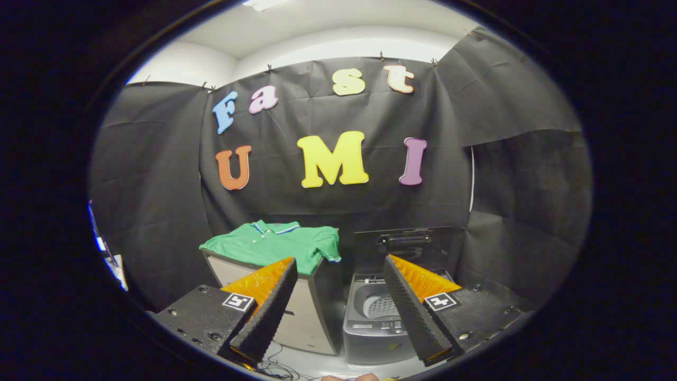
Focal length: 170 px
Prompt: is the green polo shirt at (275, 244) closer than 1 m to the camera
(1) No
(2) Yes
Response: 2

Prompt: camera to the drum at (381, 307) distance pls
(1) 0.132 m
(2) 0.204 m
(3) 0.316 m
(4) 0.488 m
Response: 4

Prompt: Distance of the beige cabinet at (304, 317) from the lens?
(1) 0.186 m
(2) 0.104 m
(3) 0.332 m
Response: 3

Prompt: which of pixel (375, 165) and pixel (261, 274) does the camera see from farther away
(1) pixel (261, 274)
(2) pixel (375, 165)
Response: 2

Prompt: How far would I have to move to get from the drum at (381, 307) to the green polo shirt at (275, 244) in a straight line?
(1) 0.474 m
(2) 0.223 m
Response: 1

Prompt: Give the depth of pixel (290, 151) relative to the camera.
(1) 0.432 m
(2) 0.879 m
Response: 2

